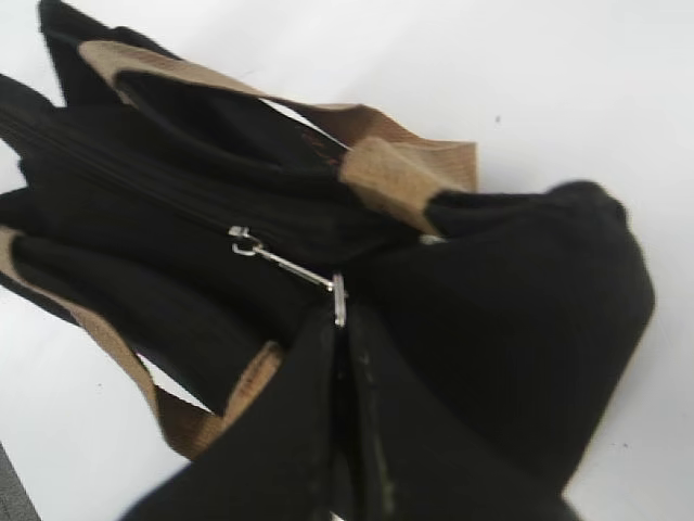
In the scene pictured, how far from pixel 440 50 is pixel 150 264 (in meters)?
0.251

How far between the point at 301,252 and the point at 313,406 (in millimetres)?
64

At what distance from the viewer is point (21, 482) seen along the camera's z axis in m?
0.377

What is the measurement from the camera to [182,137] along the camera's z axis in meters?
0.172

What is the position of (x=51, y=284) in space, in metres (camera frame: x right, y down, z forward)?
(-0.105, 0.016, 0.190)

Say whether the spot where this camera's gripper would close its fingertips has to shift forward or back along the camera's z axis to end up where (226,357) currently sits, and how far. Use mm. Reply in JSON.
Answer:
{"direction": "forward", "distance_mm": 35}

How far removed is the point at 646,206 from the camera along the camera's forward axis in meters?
0.278

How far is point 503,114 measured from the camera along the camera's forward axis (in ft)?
1.048

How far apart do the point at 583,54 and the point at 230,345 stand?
26.9 cm

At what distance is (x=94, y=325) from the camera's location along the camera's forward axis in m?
0.210

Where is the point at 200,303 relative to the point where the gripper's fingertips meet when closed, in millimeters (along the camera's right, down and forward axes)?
(-44, -7, 40)

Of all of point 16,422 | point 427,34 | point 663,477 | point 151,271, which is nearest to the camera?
point 151,271

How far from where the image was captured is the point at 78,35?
0.658ft

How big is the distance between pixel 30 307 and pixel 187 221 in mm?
336

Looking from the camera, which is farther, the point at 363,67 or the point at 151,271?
the point at 363,67

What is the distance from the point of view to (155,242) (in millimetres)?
168

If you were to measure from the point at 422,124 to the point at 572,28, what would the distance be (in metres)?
0.102

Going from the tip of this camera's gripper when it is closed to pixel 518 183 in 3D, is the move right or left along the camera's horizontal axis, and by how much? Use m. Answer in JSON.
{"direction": "right", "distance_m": 0.098}

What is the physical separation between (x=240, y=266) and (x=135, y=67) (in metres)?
0.081

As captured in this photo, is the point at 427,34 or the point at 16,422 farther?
the point at 16,422

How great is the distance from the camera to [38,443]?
1.249 ft

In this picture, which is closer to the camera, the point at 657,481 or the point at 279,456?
the point at 279,456

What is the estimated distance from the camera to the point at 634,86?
11.64 inches

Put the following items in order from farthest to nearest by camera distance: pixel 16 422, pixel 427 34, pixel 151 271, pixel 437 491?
pixel 16 422, pixel 427 34, pixel 151 271, pixel 437 491

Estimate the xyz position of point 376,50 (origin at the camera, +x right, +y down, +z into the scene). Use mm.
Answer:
(19, -130, 365)

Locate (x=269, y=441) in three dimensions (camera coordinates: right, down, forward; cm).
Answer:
(-1.1, 2.6, 7.0)

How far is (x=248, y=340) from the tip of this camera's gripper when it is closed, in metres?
0.041
